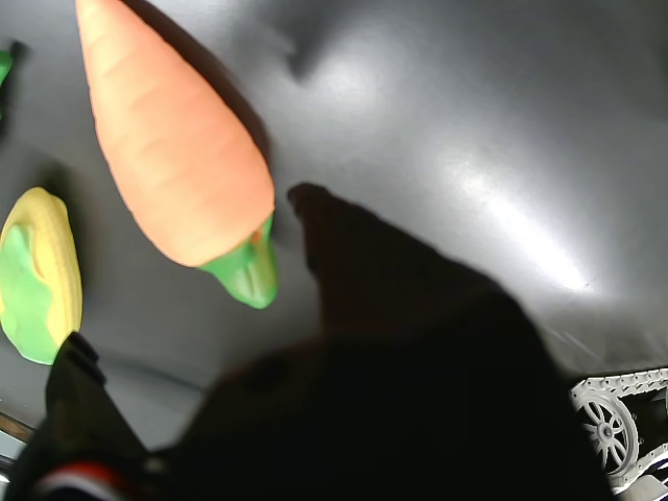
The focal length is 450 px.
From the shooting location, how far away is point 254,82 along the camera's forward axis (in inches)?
6.07

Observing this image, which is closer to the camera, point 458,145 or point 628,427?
point 458,145

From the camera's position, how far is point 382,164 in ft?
0.589

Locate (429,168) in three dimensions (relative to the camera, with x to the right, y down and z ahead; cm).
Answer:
(4.4, -3.5, 18.1)

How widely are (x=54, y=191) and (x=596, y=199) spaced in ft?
0.880

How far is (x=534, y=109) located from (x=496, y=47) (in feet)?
0.109

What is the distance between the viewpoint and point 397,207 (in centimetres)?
19.5

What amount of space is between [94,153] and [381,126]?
0.402 ft

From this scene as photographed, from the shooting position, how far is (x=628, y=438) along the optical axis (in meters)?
0.295

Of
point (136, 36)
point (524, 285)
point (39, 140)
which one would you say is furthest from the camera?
point (524, 285)

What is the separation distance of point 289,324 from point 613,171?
19.3 centimetres

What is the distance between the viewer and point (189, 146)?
0.138 m

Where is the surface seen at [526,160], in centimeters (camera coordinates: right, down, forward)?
(8.9, -4.1, 17.7)

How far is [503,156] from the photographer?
0.576 ft

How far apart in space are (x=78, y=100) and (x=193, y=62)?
0.055 metres

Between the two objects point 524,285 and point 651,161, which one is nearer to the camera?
point 651,161

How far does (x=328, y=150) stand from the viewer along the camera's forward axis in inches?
6.90

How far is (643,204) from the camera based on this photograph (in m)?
0.192

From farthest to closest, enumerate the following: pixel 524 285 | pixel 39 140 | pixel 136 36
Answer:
pixel 524 285, pixel 39 140, pixel 136 36

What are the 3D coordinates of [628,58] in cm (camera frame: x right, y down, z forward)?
(13.1, -8.3, 13.7)

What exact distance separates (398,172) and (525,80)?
0.221 feet

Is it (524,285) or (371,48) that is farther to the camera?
(524,285)

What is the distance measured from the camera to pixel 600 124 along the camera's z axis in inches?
6.35
